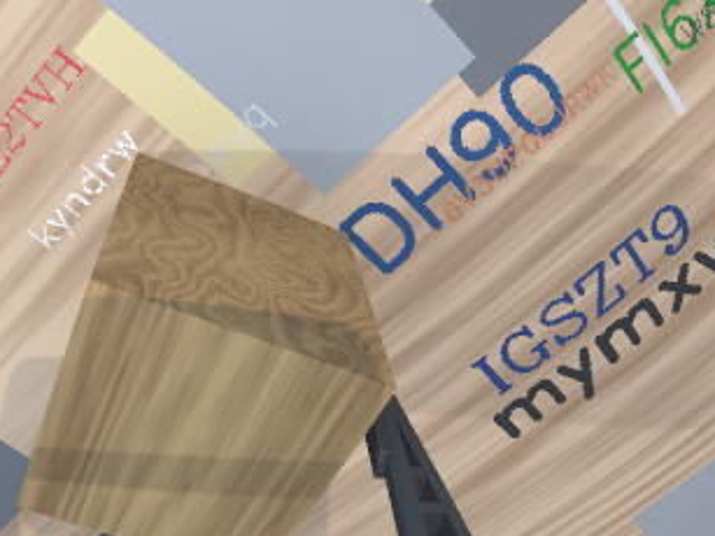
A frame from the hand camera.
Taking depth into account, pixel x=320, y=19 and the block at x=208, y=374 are 0.07 m apart.
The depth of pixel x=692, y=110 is 0.15 m.
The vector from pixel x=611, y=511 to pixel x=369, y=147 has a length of 0.15 m.
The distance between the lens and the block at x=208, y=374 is 0.10 m.
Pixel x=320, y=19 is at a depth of 0.13 m.
